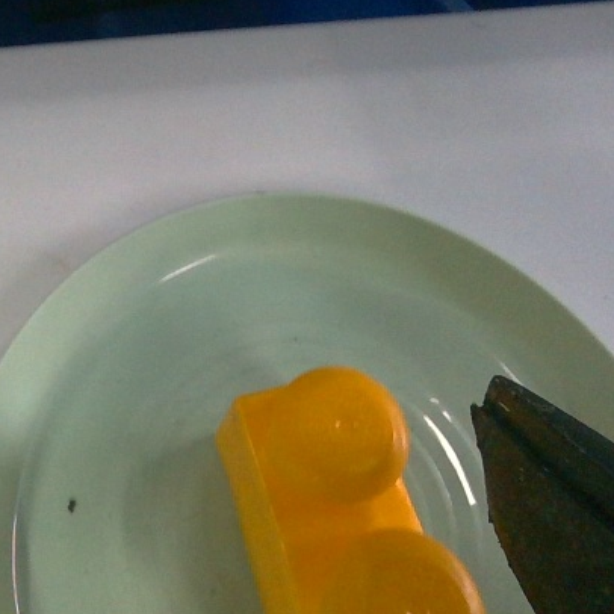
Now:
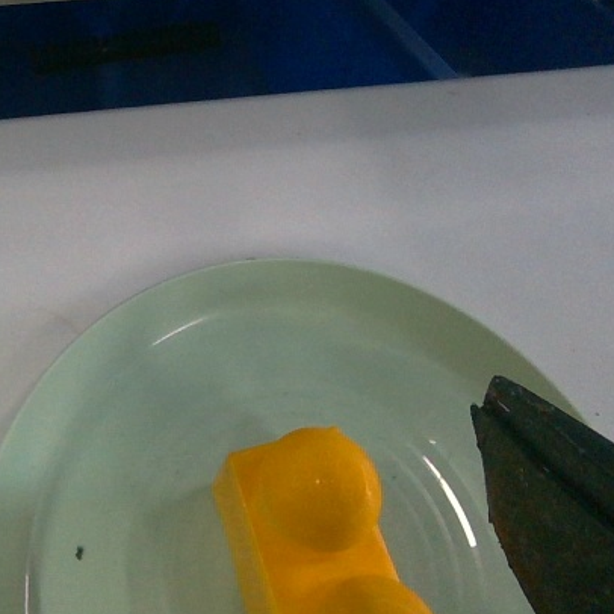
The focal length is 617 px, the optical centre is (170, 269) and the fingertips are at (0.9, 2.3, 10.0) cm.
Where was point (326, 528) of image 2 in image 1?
[344, 479]
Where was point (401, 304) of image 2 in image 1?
[420, 244]
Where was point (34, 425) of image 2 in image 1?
[21, 371]
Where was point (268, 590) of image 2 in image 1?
[279, 546]
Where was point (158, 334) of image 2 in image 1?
[157, 275]
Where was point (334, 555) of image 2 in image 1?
[353, 507]
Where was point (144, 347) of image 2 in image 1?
[142, 288]
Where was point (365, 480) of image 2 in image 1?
[390, 424]
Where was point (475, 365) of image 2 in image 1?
[498, 308]
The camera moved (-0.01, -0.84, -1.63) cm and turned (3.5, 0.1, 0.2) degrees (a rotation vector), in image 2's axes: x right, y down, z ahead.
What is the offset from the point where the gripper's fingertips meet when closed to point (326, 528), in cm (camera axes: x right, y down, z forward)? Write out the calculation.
In image 1: (344, 479)
Lens distortion: small
Corrected for the turn = (344, 479) rotated by (-3.5, -0.1, -0.2) degrees = (348, 521)
Parallax in x = 348 - 326 = 22 px
Pixels from centre = 348 - 170 = 178 px
Depth = (focal length × move right - pixels from centre × move ahead) / parallax = (617 × (-0.01) - 178 × (-1.63)) / 22 = (-6.17 - (-290.14)) / 22 = 283.97 / 22 = 12.9 cm
Right of the camera = (x - centre x) × depth / focal length = (326 - 170) × 12.9 / 617 = 3.3 cm
Down from the camera = (y - centre y) × depth / focal length = (528 - 269) × 12.9 / 617 = 5.4 cm
Offset = (right, down, depth) - fingertips = (3.3, 5.4, 12.9) - (0.9, 2.3, 10.0) = (2.4, 3.1, 2.9) cm
Is that point where the fingertips would close? no
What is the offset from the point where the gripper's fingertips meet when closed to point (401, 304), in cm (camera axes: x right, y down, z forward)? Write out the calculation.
In image 1: (420, 244)
Lens distortion: small
Corrected for the turn = (420, 244) rotated by (-3.5, -0.1, -0.2) degrees = (419, 281)
Parallax in y = 281 - 304 = -23 px
Pixels from centre = 281 - 269 = 12 px
Depth = (focal length × move down - pixels from centre × move ahead) / parallax = (617 × (-0.84) - 12 × (-1.63)) / (-23) = (-518.28 - (-19.56)) / (-23) = -498.72 / (-23) = 21.7 cm
Right of the camera = (x - centre x) × depth / focal length = (401 - 170) × 21.7 / 617 = 8.1 cm
Down from the camera = (y - centre y) × depth / focal length = (304 - 269) × 21.7 / 617 = 1.2 cm
Offset = (right, down, depth) - fingertips = (8.1, 1.2, 21.7) - (0.9, 2.3, 10.0) = (7.2, -1.1, 11.7) cm
Is that point where the fingertips would close? no
